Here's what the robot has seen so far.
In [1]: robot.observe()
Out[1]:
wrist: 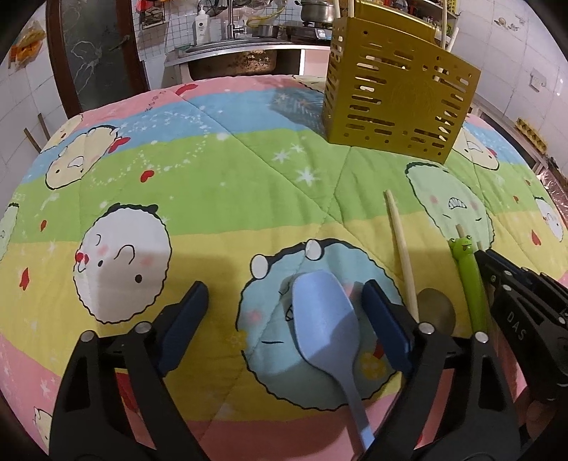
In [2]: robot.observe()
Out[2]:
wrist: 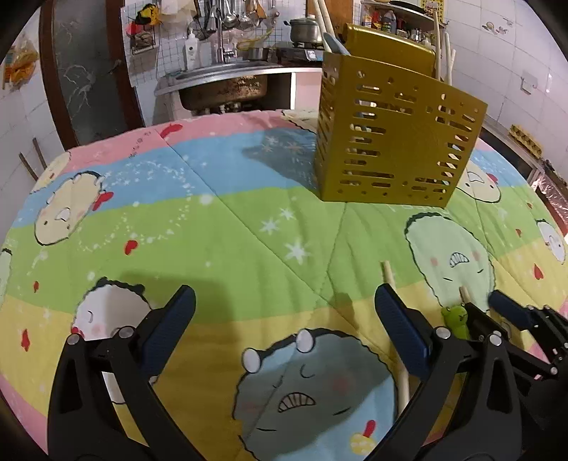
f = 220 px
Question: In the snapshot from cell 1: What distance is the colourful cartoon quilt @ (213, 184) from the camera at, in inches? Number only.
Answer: 6.4

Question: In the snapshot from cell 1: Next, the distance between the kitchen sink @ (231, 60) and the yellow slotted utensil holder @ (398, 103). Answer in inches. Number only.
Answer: 36.7

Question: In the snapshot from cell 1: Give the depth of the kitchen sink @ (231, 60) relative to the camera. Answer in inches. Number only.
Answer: 30.0

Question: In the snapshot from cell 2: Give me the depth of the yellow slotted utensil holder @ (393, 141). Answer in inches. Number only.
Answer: 6.0

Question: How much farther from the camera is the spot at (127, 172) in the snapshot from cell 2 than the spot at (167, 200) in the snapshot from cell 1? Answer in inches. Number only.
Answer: 2.9

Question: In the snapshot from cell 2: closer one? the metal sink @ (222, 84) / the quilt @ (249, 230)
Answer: quilt

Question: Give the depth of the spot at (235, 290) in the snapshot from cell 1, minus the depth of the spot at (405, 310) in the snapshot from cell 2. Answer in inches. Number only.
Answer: 1.3

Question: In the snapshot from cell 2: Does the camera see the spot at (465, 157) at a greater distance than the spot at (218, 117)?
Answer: no

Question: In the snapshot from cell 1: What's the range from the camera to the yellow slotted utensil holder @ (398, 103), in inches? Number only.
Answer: 6.4

